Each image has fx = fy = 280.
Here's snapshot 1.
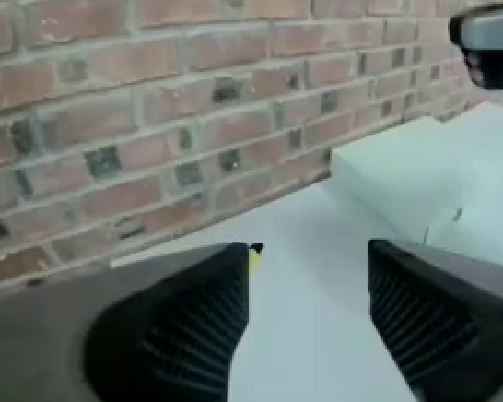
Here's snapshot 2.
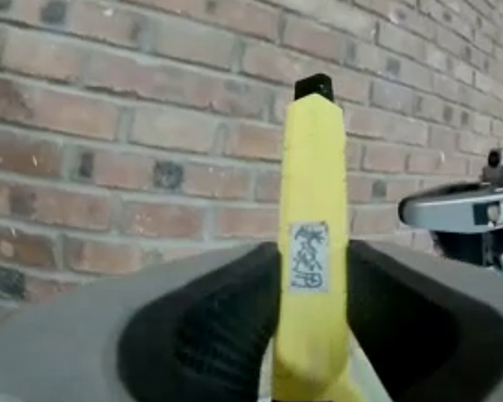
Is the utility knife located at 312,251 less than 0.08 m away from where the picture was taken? no
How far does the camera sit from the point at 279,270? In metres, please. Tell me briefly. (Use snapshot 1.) Maybe 0.419 m.
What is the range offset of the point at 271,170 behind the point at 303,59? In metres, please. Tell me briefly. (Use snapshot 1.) Approximately 0.110 m.
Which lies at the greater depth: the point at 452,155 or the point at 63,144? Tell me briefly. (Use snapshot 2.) The point at 452,155 is more distant.
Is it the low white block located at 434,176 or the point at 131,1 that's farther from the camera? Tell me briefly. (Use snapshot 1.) The low white block located at 434,176, I'd say.
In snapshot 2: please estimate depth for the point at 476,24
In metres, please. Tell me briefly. Its depth is about 0.489 m.
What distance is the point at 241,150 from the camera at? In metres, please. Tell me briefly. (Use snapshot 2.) Maybe 0.396 m.
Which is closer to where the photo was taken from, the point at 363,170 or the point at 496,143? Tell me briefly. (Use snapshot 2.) Should be the point at 363,170.
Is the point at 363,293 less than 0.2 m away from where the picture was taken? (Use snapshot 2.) yes
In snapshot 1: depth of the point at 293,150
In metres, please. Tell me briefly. That's 0.490 m.
